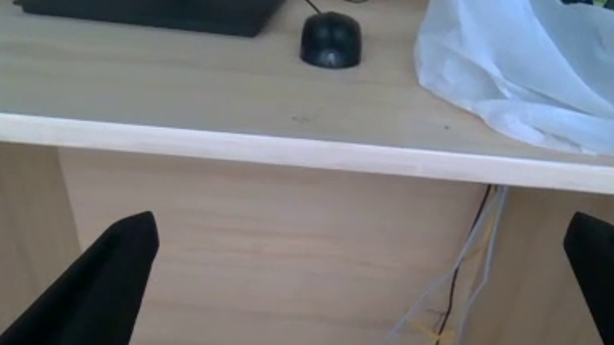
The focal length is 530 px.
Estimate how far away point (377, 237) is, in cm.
88.6
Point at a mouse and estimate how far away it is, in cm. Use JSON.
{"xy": [332, 36], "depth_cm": 40.3}
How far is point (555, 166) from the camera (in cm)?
31.1
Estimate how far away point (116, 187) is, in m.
0.836
